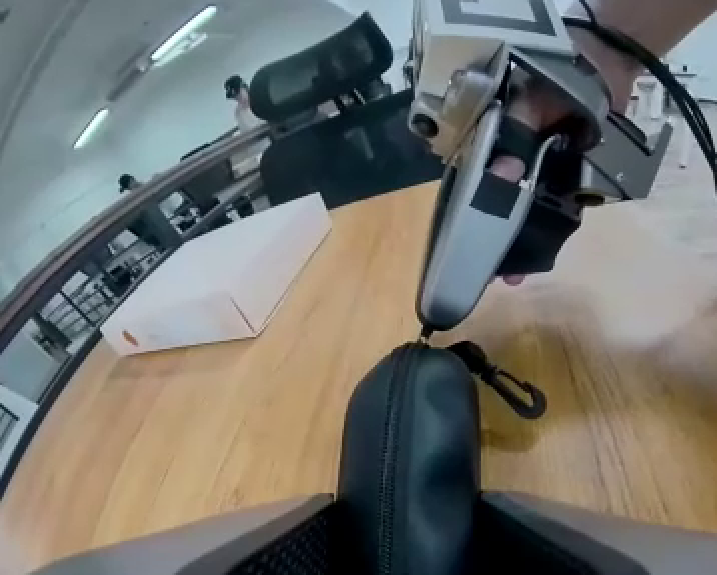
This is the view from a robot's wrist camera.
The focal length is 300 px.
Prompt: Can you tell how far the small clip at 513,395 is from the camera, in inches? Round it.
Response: 5in

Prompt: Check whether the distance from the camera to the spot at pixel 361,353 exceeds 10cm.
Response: yes

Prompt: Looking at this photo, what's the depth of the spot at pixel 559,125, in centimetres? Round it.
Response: 12cm

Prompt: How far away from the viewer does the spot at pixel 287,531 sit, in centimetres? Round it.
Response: 7cm

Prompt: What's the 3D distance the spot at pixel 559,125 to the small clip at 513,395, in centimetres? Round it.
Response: 14cm

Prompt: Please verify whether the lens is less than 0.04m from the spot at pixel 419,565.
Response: no

